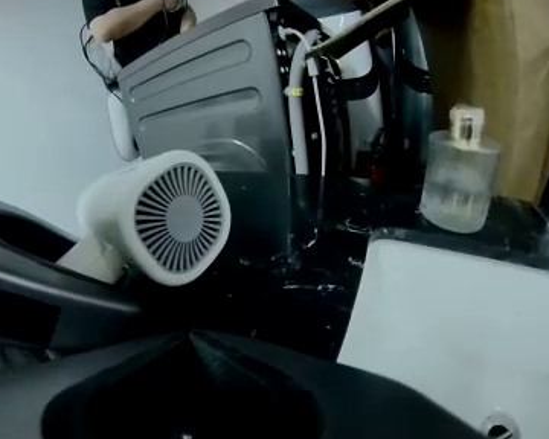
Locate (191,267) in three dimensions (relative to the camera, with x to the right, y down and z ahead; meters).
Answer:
(-0.045, 0.027, 0.120)

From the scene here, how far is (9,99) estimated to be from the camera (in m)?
0.675

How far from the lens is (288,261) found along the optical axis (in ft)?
0.619

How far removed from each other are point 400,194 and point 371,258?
4.36 inches

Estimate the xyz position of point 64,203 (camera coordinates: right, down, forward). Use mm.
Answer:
(-1369, -108, 1112)

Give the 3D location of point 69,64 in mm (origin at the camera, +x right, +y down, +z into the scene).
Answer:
(-1282, -1089, 955)

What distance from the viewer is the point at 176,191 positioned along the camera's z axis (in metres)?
0.110

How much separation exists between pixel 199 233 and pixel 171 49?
0.526m

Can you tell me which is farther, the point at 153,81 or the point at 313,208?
the point at 153,81

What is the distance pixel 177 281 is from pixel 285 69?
17.27 inches

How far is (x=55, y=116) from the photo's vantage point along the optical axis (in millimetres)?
959

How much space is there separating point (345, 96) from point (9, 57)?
1899mm

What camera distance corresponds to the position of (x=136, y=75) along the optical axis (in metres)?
0.489

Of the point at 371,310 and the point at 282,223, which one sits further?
the point at 282,223

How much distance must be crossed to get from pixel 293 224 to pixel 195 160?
0.136 meters

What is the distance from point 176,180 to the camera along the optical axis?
0.110 m

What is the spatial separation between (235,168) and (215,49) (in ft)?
0.867

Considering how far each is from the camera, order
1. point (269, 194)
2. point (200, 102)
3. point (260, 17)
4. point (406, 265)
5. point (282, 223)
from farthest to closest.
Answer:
1. point (200, 102)
2. point (260, 17)
3. point (269, 194)
4. point (282, 223)
5. point (406, 265)

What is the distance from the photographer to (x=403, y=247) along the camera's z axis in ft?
0.679

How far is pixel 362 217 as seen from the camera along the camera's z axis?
235mm

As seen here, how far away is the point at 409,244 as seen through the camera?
0.688 ft

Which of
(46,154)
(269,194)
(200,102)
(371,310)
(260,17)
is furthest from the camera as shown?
(46,154)

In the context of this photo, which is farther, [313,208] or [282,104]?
[282,104]
